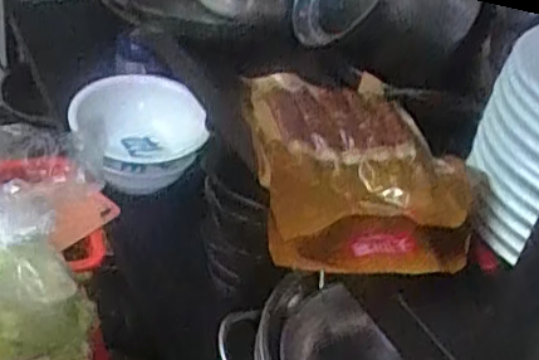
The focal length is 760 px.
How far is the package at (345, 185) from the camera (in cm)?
58.0
